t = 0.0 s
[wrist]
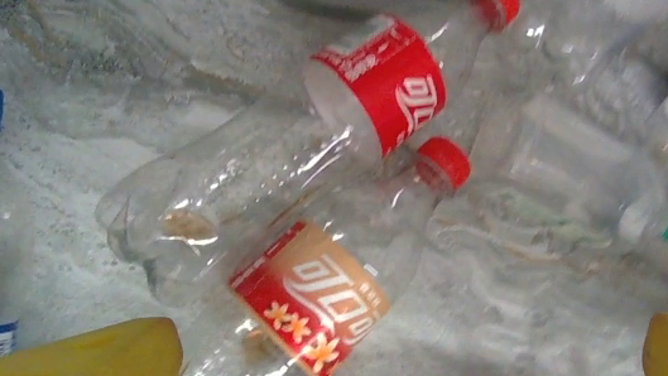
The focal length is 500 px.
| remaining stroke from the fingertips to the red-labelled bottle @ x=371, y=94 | 15.0 centimetres |
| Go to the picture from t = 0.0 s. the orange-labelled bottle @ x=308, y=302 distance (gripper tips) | 11.9 centimetres |
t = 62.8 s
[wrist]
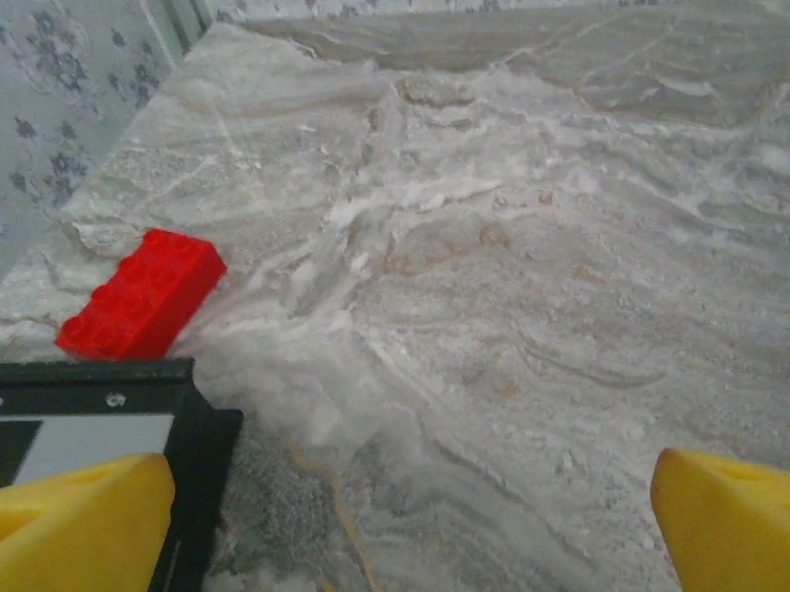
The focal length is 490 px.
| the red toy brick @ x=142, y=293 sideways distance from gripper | 10.5 centimetres left |
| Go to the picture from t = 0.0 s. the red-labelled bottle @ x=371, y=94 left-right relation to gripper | left |
